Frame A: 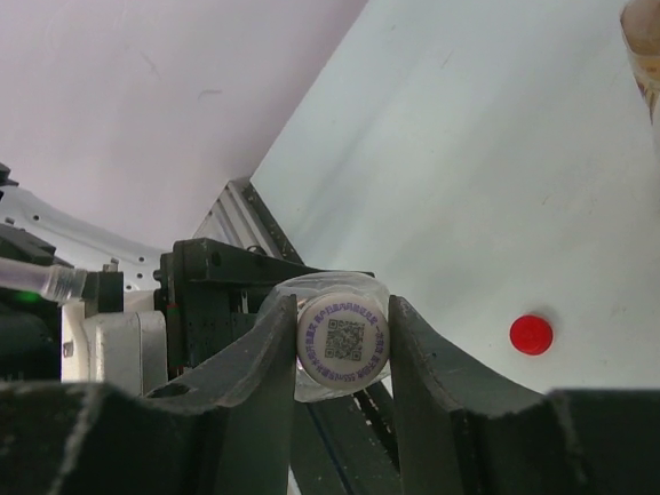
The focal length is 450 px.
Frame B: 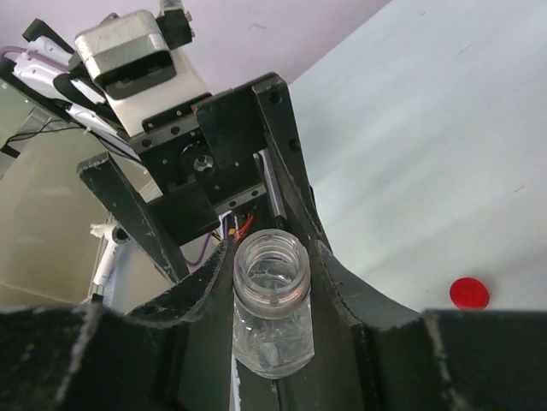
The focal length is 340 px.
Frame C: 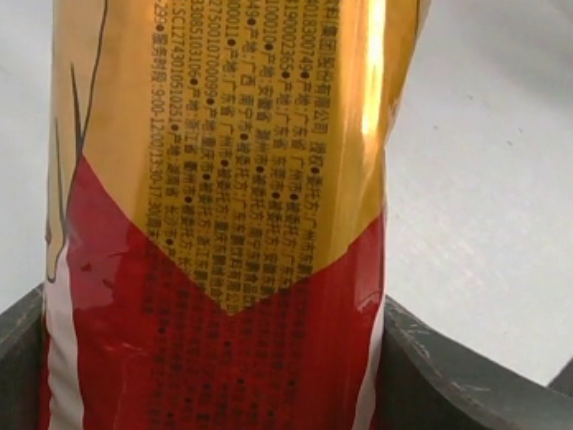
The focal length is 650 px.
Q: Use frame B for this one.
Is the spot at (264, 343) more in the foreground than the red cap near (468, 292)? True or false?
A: true
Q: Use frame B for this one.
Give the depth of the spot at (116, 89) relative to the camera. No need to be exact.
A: Depth: 192 millimetres.
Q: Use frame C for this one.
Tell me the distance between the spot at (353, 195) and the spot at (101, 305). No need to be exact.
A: About 40 millimetres, straight-line.
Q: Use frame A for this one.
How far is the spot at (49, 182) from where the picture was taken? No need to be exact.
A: Around 718 millimetres.
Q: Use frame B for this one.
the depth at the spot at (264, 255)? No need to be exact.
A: Approximately 134 millimetres.
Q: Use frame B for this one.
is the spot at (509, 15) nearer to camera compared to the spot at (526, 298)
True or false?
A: false
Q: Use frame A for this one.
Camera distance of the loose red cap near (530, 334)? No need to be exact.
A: It's about 352 millimetres away.
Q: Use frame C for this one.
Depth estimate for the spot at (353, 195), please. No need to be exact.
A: Maybe 92 millimetres.
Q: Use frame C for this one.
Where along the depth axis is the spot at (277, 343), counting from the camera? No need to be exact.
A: Around 95 millimetres.
